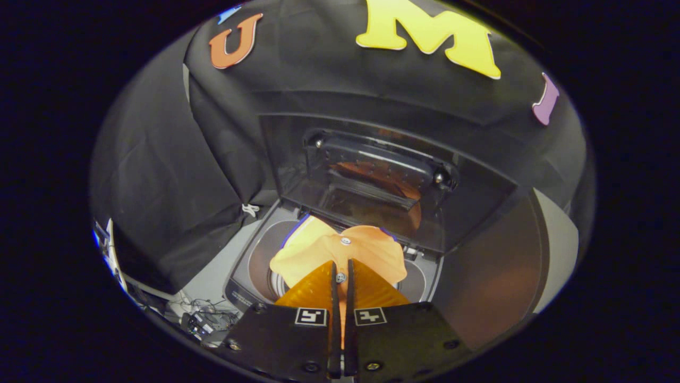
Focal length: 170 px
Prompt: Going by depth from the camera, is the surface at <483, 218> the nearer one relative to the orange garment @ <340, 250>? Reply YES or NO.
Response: NO

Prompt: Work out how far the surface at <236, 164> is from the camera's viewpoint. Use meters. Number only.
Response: 0.811

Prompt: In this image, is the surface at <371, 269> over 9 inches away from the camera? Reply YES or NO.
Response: NO

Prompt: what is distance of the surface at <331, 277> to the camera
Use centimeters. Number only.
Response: 11.1

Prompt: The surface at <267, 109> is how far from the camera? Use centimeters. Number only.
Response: 51.2

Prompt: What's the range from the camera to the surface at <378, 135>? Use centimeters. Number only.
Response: 17.7

